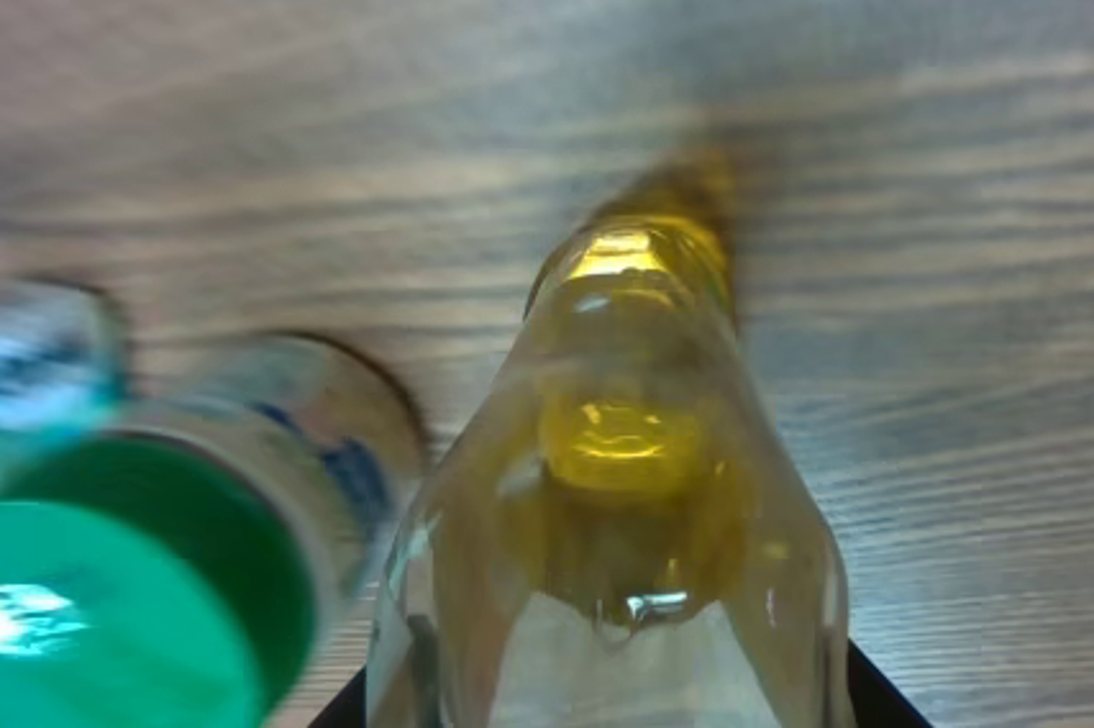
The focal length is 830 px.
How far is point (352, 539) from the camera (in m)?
0.174
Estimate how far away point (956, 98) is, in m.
0.172
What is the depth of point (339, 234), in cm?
20.0
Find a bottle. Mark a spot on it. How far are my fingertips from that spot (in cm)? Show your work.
Where the fingertips would meet: at (644, 665), depth ≈ 9.5 cm
Bottle: at (149, 572), depth ≈ 13.6 cm
Forward = object depth − fingertip depth = 13.6 − 9.5 = 4.1 cm
Right of the fingertips ≈ -8.2 cm
Down from the fingertips ≈ 0.0 cm
Distance = √(forward² + right² + down²) = √(4.1² + (-8.2)² + 0.0²) = 9.2 cm
